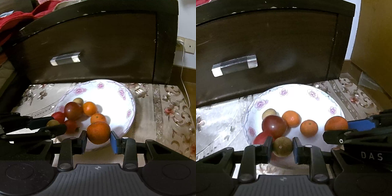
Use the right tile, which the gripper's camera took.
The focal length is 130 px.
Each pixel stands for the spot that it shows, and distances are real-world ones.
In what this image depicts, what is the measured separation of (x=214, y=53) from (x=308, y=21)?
7.60 inches

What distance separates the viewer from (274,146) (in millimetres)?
130

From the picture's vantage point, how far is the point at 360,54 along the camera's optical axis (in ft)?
2.426

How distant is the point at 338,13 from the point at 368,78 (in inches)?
24.99

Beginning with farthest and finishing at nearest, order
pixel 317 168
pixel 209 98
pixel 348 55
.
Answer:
1. pixel 348 55
2. pixel 209 98
3. pixel 317 168

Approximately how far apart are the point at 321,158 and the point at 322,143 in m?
0.136

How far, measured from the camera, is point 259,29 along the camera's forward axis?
200 millimetres

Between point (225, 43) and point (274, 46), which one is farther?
point (274, 46)

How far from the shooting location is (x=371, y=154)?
0.271 ft

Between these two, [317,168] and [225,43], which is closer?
[317,168]

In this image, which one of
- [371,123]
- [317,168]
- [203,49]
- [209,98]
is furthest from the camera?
[209,98]

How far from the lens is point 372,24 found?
1.839 ft

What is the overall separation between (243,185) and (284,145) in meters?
0.083

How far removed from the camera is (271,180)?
5.3 cm

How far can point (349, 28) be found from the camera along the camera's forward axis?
9.87 inches

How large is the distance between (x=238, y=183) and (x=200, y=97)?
0.901 ft

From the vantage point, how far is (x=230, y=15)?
0.528 ft

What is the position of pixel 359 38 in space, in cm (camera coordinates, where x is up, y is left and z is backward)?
(40.3, -44.3, -70.7)

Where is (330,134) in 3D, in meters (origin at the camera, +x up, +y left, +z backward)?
(-0.044, -0.046, -0.148)

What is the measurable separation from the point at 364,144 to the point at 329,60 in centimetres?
25.5

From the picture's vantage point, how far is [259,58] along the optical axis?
0.794ft

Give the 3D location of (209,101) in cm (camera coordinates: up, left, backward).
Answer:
(-0.4, 20.4, -25.7)

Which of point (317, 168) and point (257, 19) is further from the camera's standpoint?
point (257, 19)
